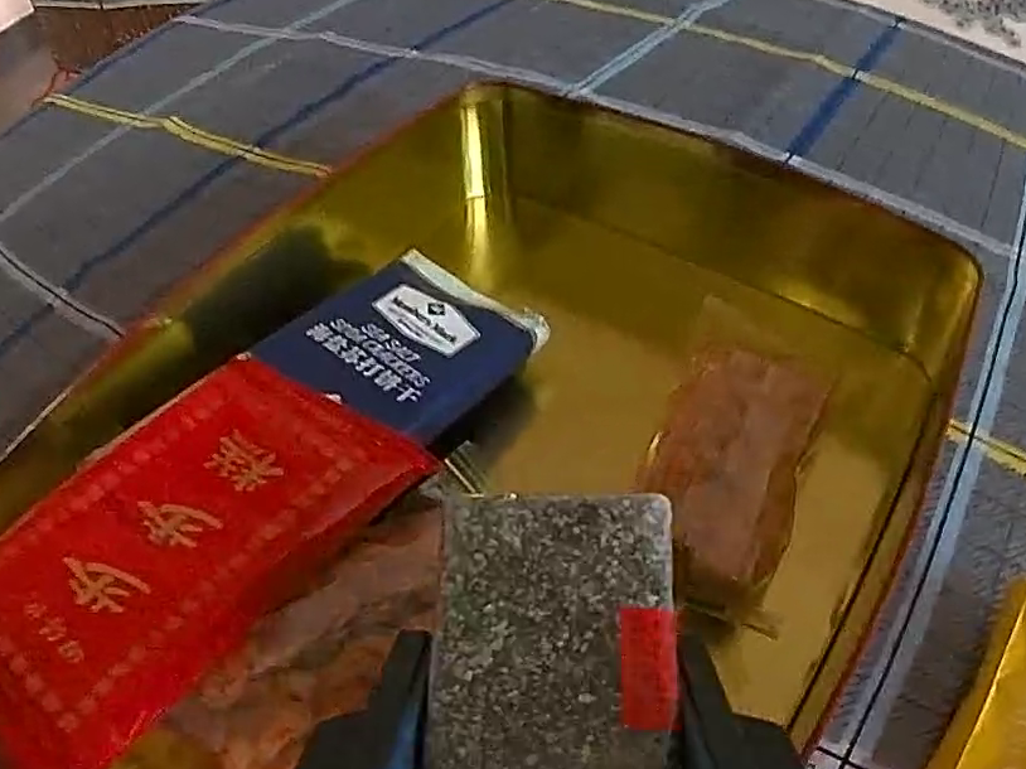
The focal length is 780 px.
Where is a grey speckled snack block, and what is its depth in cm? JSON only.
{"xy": [556, 648], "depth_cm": 10.3}
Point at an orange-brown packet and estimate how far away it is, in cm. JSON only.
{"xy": [739, 459], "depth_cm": 17.9}
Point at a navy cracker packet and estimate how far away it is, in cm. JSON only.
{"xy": [398, 352], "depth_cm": 19.8}
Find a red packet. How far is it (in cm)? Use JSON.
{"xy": [159, 572], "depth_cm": 12.9}
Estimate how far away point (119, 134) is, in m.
0.339
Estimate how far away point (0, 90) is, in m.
1.963
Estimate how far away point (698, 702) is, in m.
0.094
